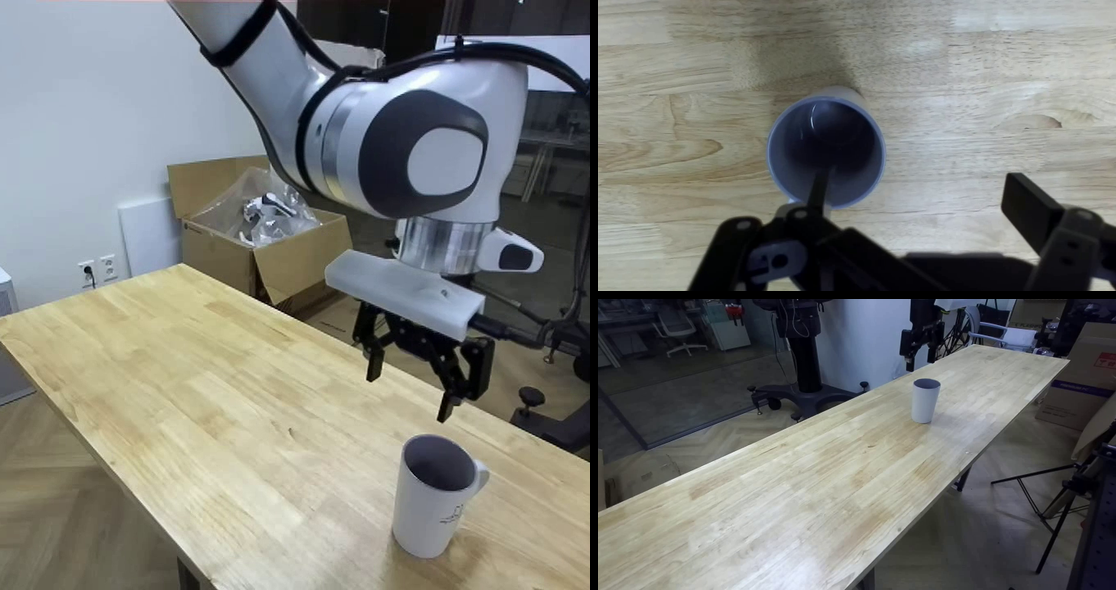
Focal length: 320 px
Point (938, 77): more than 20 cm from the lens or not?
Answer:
Yes.
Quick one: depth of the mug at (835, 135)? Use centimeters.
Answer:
34.9
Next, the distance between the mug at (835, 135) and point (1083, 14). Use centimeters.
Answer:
27.5
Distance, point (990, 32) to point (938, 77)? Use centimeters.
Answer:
6.6
